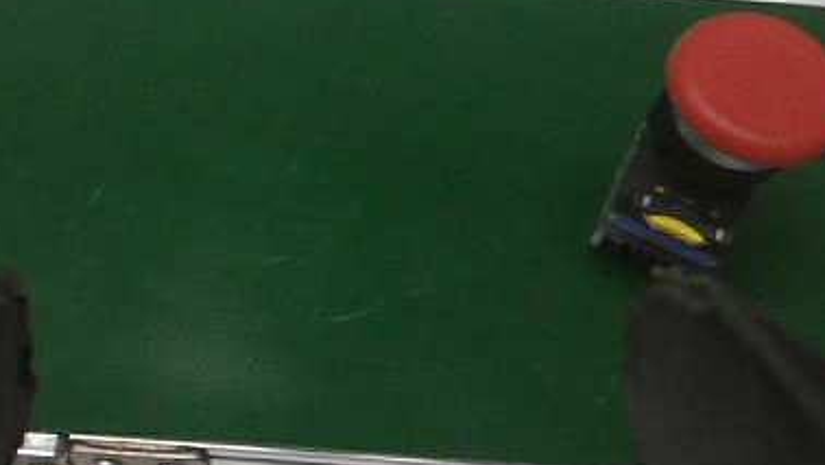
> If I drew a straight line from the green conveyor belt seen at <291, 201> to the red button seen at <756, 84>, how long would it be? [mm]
The distance is about 121 millimeters.
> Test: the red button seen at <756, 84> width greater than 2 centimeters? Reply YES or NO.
YES
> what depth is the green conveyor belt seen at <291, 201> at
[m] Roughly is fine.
The camera is 0.29 meters from the green conveyor belt seen at <291, 201>.
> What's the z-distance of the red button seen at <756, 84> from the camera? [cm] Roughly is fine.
The depth is 24 centimeters.
